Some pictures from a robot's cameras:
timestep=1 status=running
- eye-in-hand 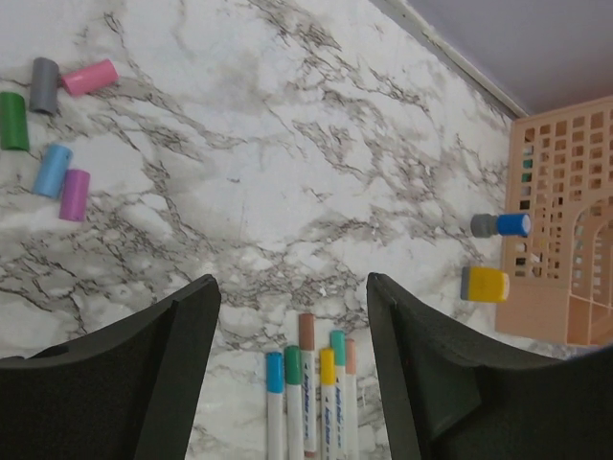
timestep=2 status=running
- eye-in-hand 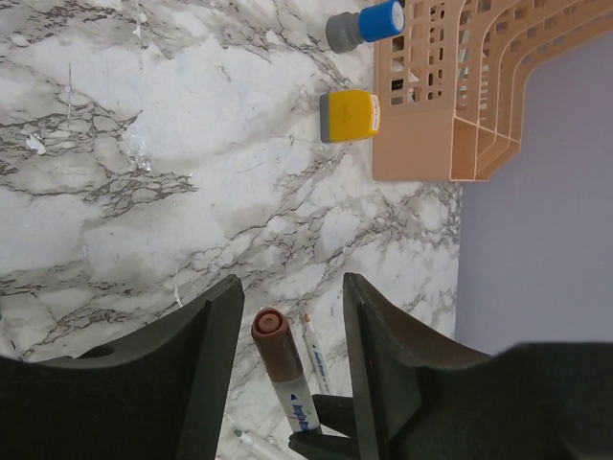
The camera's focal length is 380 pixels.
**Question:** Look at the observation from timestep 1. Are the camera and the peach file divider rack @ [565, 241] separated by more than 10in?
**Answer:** yes

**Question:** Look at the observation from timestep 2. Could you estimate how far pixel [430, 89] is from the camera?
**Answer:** 14.7in

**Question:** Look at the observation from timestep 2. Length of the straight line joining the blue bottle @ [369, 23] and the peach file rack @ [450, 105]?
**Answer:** 4.3in

